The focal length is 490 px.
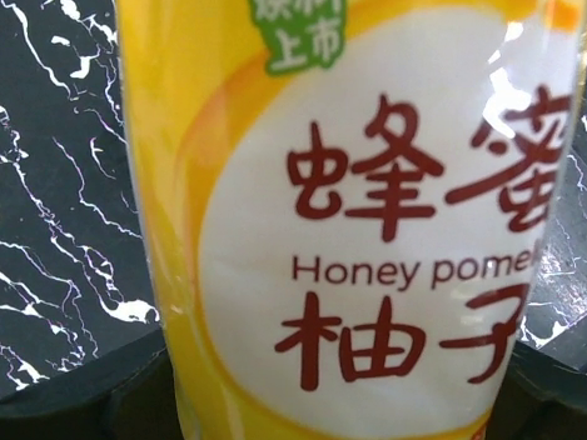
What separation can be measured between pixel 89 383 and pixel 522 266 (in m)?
0.070

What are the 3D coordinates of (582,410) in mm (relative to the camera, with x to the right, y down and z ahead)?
(38, 25, 60)

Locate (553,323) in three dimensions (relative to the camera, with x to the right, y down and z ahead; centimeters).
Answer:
(15.4, 6.1, 27.3)

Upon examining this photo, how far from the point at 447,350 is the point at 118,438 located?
0.052 meters

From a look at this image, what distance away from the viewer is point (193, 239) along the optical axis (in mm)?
63

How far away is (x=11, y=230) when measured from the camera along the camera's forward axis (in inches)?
12.95

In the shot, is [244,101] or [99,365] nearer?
[244,101]

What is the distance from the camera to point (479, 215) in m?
0.057

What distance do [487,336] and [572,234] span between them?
0.797 ft

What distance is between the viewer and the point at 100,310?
0.324 metres

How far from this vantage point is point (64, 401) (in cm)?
6.9

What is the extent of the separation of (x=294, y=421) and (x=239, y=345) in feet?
0.046

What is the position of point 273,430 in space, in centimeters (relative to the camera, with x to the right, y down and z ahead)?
(-0.3, 3.1, 7.0)

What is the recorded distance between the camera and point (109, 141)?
31.1 cm

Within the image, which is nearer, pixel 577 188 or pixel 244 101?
pixel 244 101

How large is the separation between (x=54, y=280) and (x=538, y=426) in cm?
32.1

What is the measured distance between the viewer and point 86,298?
1.065ft

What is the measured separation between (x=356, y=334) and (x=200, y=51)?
0.038 metres

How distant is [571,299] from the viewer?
0.886 ft

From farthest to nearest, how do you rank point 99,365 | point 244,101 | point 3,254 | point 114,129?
1. point 3,254
2. point 114,129
3. point 99,365
4. point 244,101

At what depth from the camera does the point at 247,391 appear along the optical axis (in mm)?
69

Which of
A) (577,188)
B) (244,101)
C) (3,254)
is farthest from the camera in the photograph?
(3,254)

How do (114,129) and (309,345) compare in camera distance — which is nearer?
(309,345)
